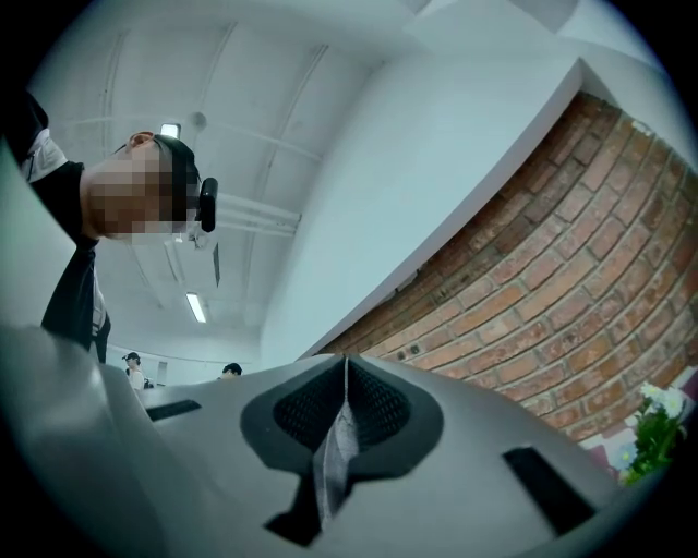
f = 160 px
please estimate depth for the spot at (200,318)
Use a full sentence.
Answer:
The distance between the lens and the spot at (200,318) is 2.984m.
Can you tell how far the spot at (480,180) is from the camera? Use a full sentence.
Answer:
In camera coordinates, the spot at (480,180) has a depth of 0.302m.
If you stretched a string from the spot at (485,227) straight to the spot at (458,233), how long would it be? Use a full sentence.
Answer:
The Euclidean distance from the spot at (485,227) to the spot at (458,233) measures 0.089m.
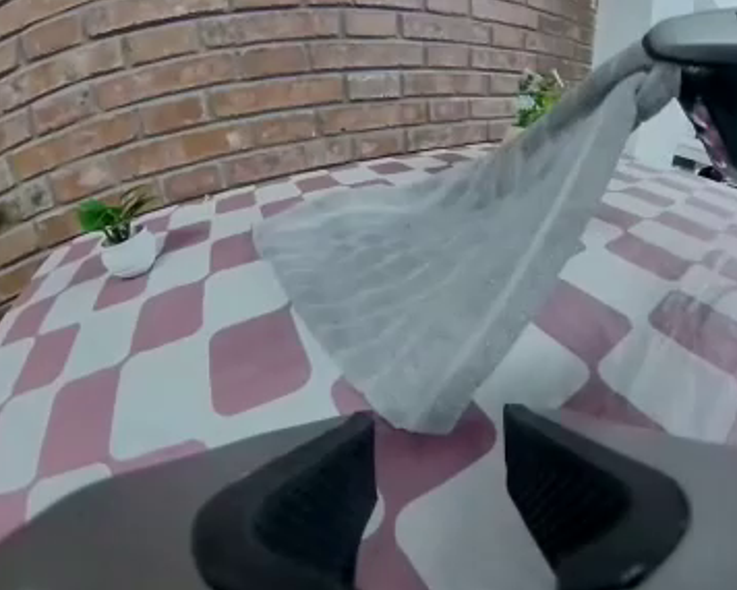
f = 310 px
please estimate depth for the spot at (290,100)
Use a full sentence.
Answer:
The distance between the lens and the spot at (290,100) is 0.496m.
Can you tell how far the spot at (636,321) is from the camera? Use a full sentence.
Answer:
In camera coordinates, the spot at (636,321) has a depth of 0.176m.
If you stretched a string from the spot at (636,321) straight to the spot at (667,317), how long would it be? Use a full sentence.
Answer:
The Euclidean distance from the spot at (636,321) to the spot at (667,317) measures 0.030m.
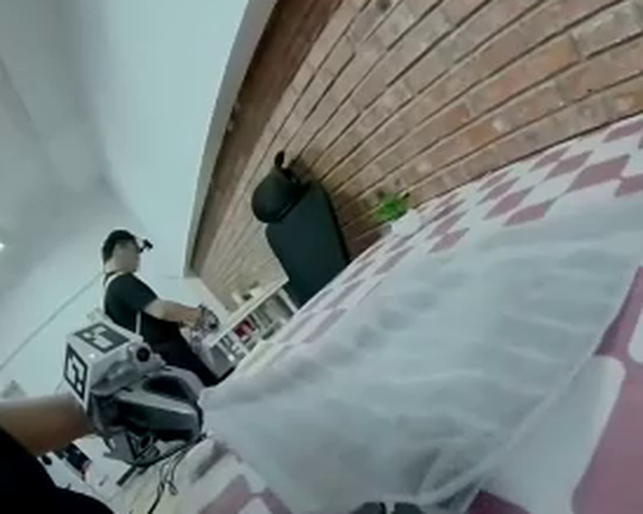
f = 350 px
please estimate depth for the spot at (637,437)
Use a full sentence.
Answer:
The distance between the lens and the spot at (637,437) is 0.089m.
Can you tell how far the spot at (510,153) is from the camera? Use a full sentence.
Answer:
In camera coordinates, the spot at (510,153) has a depth of 0.690m.
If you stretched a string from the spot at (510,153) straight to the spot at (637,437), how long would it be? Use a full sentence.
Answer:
The Euclidean distance from the spot at (510,153) to the spot at (637,437) measures 0.724m.
